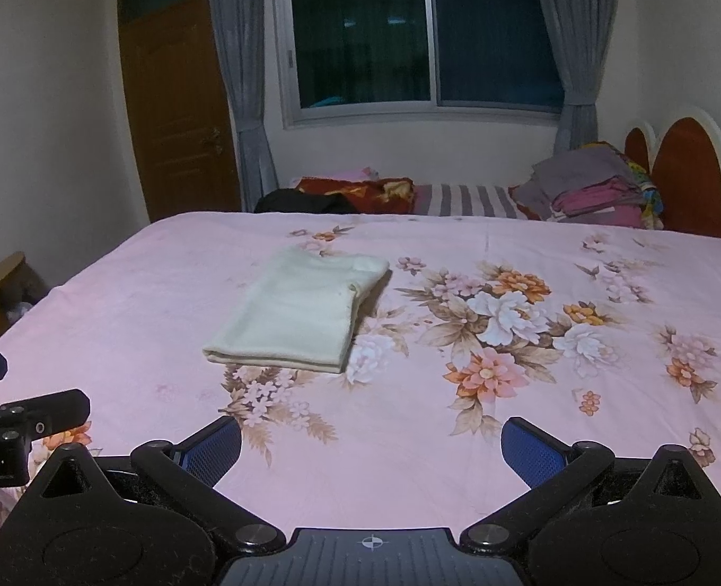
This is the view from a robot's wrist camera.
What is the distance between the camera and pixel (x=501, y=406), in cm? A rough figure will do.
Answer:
38
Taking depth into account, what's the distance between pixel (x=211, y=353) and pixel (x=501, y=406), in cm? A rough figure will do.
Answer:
36
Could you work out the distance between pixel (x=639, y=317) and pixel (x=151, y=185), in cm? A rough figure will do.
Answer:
297
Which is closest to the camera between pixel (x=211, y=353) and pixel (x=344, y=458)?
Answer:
pixel (x=344, y=458)
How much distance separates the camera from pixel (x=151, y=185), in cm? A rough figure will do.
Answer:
255
